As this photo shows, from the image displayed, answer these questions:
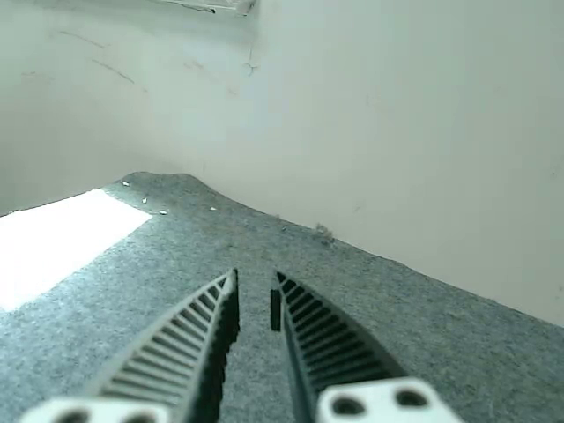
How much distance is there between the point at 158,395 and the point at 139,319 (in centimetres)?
24.8

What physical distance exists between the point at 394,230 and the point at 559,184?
170mm

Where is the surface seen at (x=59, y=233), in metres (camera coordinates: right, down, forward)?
(-0.209, 0.018, 0.378)

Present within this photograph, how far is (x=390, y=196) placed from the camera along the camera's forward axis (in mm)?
469

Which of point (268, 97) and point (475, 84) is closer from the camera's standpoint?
point (475, 84)

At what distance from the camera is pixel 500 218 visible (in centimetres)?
41.9

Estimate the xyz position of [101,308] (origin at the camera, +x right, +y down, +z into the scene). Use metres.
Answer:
(-0.138, 0.073, 0.308)

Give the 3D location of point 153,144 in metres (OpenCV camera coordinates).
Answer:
(-0.198, -0.109, 0.621)

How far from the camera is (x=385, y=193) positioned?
47.1cm

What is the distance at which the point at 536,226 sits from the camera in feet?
1.330

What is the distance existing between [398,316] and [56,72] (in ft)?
2.177

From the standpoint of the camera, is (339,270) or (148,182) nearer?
(339,270)

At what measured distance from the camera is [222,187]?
0.585m

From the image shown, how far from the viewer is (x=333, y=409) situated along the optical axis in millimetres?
71

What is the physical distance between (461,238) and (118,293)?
357mm

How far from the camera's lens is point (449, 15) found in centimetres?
37.8

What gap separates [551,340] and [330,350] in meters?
0.378

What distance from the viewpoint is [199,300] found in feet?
0.359

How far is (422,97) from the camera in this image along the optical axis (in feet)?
1.359

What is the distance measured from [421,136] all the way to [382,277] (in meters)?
0.157

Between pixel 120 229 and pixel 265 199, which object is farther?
pixel 265 199
